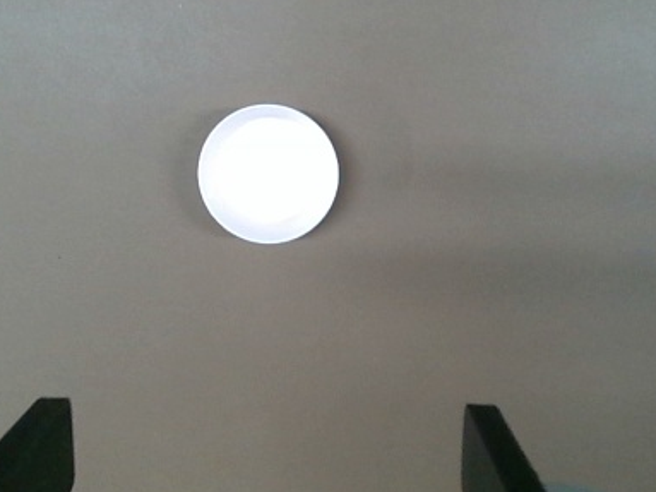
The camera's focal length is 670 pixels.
Seen from the camera, the white bowl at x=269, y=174 lies at a depth of 0.60 metres.
In end-effector coordinates, the vertical delta from the gripper's pointing axis to the white bowl is 0.04 metres up.
